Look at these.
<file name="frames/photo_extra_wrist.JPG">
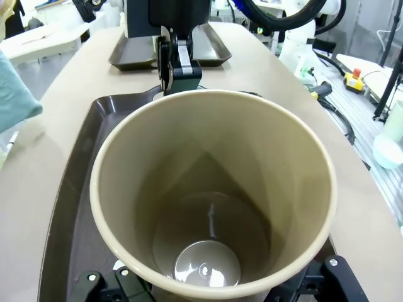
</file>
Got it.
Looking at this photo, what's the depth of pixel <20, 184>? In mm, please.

251 millimeters

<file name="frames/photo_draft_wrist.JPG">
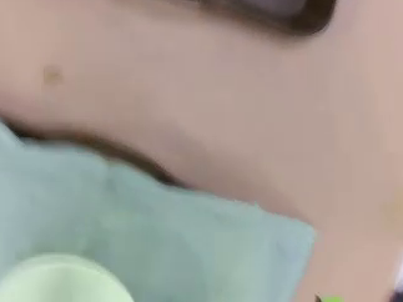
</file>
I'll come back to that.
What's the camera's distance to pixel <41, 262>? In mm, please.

296 millimeters

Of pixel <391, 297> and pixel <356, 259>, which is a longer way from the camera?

pixel <391, 297>

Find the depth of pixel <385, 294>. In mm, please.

405 millimeters

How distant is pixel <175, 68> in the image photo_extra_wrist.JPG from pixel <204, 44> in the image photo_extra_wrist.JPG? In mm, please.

479 millimeters

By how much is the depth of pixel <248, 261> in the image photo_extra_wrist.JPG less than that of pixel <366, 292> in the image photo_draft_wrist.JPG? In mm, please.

248 millimeters

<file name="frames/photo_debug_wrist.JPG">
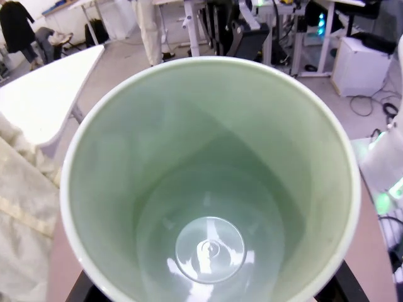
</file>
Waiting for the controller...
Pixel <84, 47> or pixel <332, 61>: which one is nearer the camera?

pixel <332, 61>

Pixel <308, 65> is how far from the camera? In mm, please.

2049 millimeters

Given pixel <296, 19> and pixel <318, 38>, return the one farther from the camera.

pixel <318, 38>

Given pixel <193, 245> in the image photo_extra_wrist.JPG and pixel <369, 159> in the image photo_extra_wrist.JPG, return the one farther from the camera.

pixel <369, 159> in the image photo_extra_wrist.JPG

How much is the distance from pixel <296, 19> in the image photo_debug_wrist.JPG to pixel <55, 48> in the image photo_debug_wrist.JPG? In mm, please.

3042 millimeters

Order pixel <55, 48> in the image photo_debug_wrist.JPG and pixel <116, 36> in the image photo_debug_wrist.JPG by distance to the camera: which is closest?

pixel <55, 48> in the image photo_debug_wrist.JPG

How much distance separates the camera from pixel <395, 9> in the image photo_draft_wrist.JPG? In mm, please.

399 millimeters

